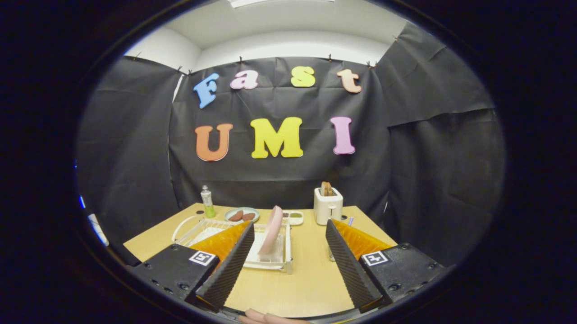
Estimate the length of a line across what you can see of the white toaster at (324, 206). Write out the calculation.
True size: about 13.7 cm
Endpoints: (313, 206), (342, 206)
Size in the image = 342 - 313 = 29 px
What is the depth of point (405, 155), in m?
0.753
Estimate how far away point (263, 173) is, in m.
0.961
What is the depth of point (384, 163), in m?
0.932
